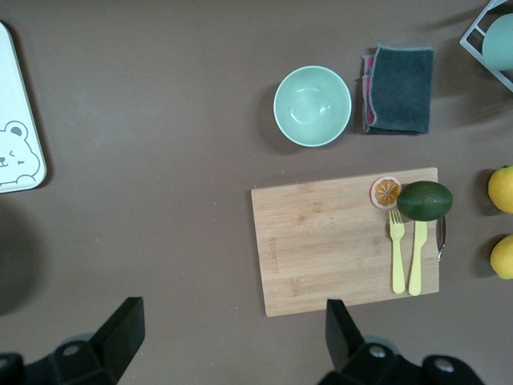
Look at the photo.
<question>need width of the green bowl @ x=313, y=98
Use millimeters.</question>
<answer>119mm</answer>
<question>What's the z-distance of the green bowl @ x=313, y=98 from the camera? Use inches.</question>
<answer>19.9in</answer>
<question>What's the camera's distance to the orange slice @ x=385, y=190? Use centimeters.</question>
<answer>53.4cm</answer>
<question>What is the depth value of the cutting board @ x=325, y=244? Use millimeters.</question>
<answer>548mm</answer>
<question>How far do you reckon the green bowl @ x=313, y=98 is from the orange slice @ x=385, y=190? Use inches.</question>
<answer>7.9in</answer>
